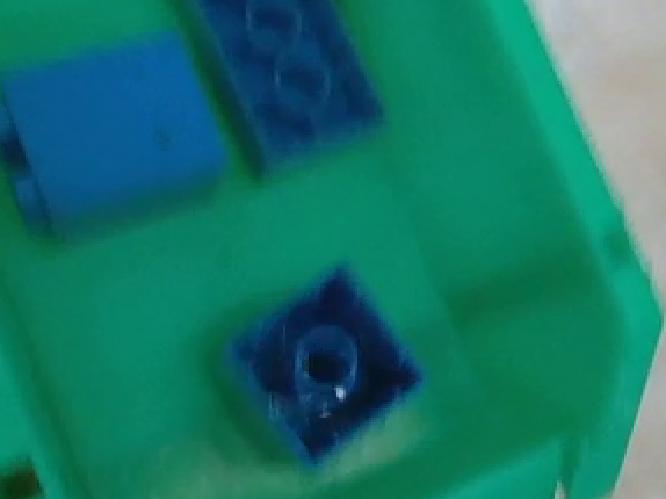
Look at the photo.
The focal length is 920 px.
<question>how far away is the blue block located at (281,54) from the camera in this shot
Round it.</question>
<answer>22 centimetres</answer>
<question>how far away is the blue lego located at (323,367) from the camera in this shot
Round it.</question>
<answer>19 centimetres</answer>
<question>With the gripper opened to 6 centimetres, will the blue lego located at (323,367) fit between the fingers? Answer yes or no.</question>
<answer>yes</answer>
